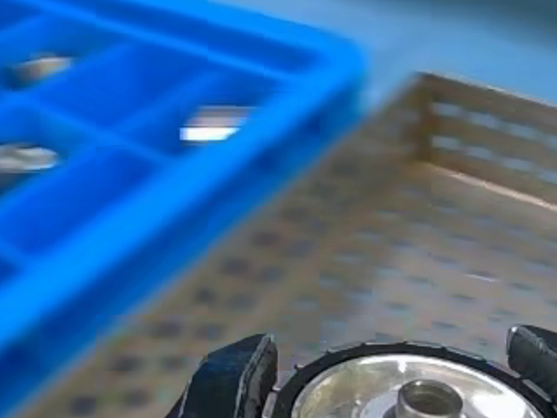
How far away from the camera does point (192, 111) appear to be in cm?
26.4

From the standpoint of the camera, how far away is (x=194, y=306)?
0.191 meters

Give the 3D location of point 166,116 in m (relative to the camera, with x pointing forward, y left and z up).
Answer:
(0.257, 0.041, 0.033)

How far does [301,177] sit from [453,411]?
0.515ft

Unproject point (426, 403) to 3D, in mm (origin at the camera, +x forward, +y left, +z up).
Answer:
(74, -16, -22)

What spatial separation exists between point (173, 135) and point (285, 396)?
7.60 inches

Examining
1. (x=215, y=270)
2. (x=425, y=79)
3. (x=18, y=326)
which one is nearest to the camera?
(x=18, y=326)

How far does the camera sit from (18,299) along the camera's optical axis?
164 mm

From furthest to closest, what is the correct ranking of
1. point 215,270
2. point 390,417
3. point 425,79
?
point 425,79, point 215,270, point 390,417

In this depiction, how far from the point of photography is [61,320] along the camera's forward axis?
0.172 m

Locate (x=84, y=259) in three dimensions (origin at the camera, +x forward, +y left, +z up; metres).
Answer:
(0.175, 0.049, -0.013)

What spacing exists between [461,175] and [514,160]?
21 millimetres

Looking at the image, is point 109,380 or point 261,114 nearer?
point 109,380

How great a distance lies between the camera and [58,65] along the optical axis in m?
0.304

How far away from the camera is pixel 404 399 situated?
7.2 centimetres

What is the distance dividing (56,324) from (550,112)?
0.189 meters

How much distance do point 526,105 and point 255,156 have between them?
11.2cm

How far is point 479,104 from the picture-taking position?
10.66 inches

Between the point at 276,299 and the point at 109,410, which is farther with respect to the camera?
the point at 276,299

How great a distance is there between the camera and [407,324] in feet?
0.721

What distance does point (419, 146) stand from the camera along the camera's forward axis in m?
0.281

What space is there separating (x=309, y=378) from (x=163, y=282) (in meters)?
0.126

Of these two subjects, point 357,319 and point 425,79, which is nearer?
point 357,319
